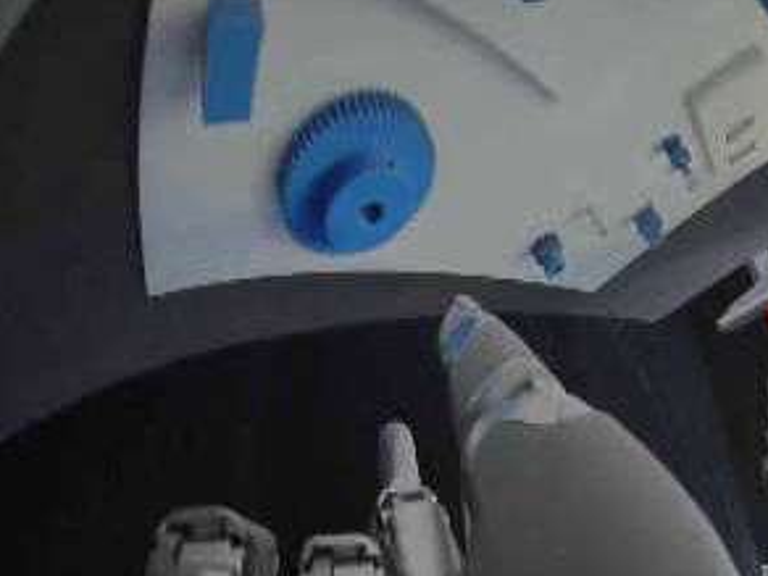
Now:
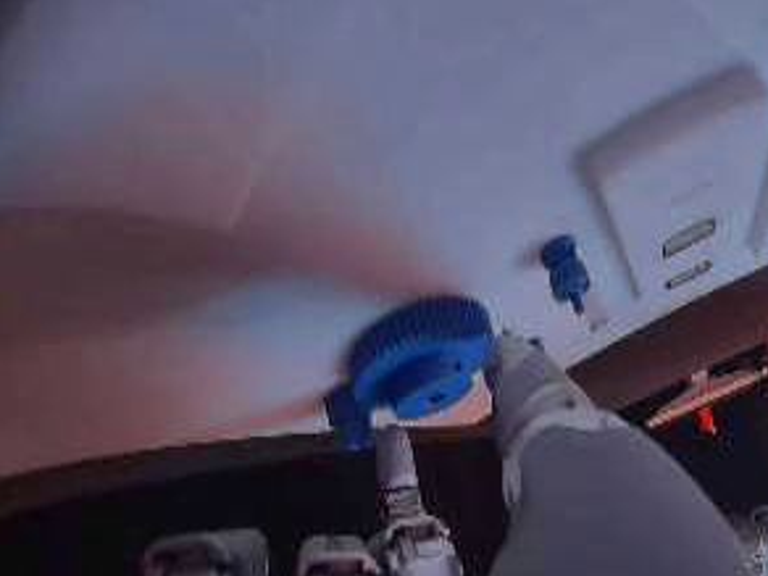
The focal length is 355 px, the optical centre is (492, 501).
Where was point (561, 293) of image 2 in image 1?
[676, 164]
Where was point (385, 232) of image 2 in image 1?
[603, 132]
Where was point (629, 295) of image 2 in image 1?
[708, 168]
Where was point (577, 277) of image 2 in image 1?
[683, 155]
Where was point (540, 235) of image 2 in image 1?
[661, 137]
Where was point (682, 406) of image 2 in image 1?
[752, 300]
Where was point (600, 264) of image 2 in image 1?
[693, 147]
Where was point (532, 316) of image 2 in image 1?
[651, 187]
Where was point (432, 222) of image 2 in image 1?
[622, 128]
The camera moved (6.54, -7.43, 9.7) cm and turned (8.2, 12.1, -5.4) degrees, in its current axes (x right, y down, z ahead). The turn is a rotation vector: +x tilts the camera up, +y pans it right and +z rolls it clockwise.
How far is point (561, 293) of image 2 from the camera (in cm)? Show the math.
Same point in image 1: (676, 164)
Lens distortion: too large to triangulate
Estimated depth: about 11.0 cm
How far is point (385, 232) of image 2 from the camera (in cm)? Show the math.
Same point in image 1: (603, 132)
Lens distortion: too large to triangulate
Estimated depth: about 7.8 cm
